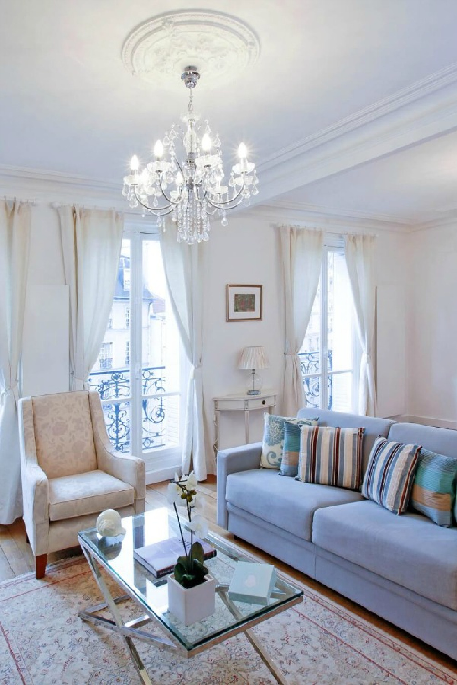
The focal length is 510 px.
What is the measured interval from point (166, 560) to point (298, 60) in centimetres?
236

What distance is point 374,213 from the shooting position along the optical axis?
589 centimetres

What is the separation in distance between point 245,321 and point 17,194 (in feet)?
7.96

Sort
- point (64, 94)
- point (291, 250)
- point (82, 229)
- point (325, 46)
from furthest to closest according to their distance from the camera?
point (291, 250) > point (82, 229) > point (64, 94) > point (325, 46)

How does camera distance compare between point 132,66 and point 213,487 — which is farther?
point 213,487

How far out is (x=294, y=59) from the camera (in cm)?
233

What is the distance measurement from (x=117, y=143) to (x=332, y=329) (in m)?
3.61

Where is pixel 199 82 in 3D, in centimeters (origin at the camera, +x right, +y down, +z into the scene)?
(-14, -128, 251)

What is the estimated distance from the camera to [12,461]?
3924mm

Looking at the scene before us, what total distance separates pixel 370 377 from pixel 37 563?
4341mm

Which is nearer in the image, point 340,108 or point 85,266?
point 340,108

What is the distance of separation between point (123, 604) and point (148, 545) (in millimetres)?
524

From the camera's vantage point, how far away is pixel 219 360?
512 centimetres

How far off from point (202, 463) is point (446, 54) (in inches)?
147

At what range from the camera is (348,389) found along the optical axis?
6.35 metres

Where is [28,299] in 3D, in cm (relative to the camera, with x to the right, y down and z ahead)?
(-159, -34, 405)

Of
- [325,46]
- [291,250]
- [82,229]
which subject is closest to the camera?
[325,46]

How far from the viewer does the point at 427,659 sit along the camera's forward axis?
2.29 m

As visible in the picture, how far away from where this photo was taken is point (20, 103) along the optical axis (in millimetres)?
2754

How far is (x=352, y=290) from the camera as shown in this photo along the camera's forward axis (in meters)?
6.06

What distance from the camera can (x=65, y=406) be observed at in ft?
12.4

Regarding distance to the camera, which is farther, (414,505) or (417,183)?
(417,183)

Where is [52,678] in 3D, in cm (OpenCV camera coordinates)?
(-76, 146, 222)
